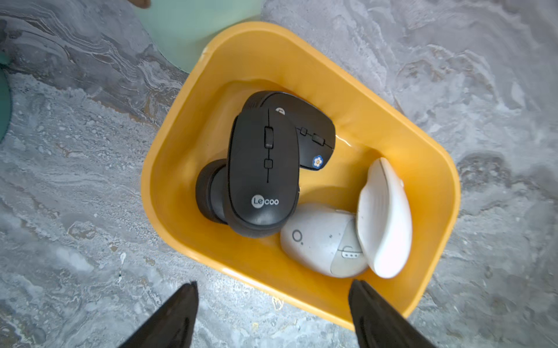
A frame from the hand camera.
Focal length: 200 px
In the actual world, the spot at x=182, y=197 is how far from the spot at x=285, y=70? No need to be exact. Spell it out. One hundred thirty-eight millimetres
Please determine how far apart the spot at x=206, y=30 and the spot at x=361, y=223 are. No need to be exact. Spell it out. One hundred eighty-three millimetres
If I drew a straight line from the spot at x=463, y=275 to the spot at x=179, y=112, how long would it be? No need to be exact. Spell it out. Three hundred eighty-one millimetres
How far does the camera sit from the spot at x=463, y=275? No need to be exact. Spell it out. Two hundred sixty-two millimetres
